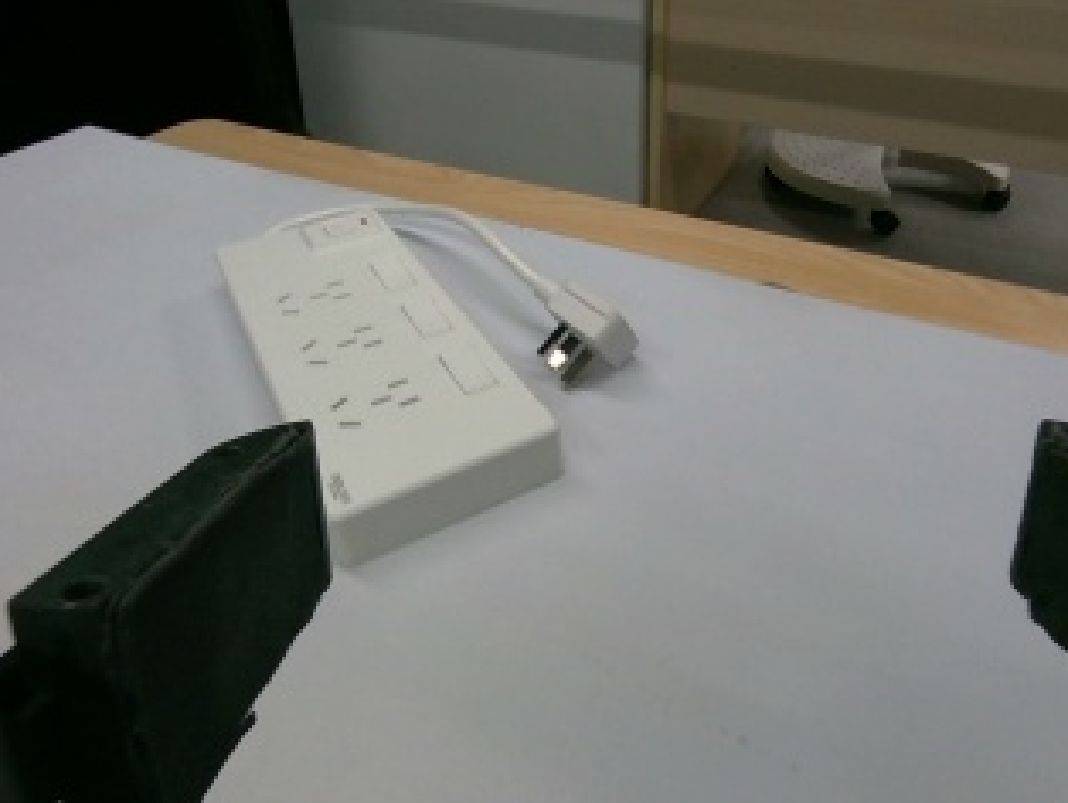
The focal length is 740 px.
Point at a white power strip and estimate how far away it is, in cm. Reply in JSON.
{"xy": [437, 437], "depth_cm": 26.3}
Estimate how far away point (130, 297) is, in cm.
38.5
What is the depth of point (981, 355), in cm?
33.9
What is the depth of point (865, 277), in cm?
43.3
